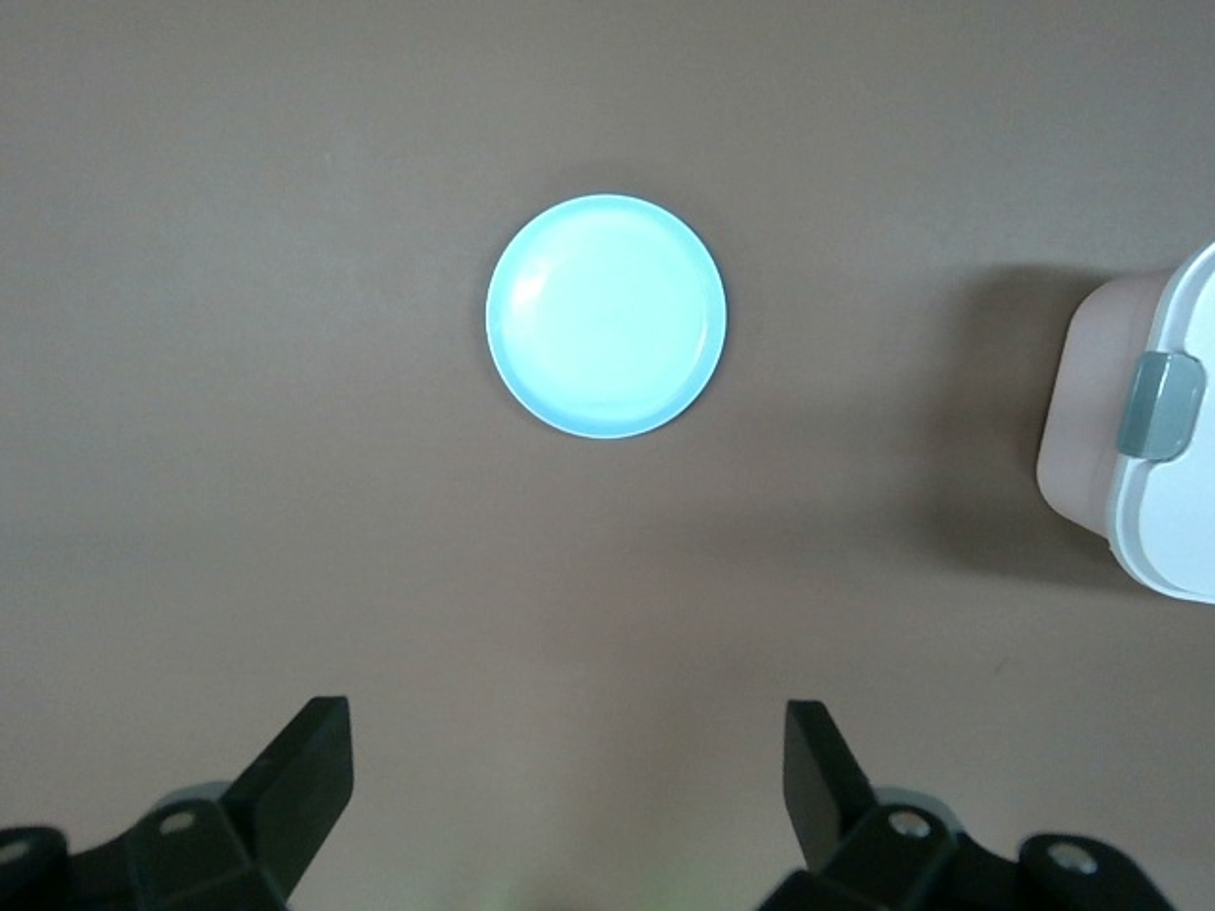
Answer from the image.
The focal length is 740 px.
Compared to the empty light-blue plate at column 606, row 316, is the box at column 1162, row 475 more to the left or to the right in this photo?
right

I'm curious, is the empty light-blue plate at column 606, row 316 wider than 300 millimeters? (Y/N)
N

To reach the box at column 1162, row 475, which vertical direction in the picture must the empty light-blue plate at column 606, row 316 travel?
down

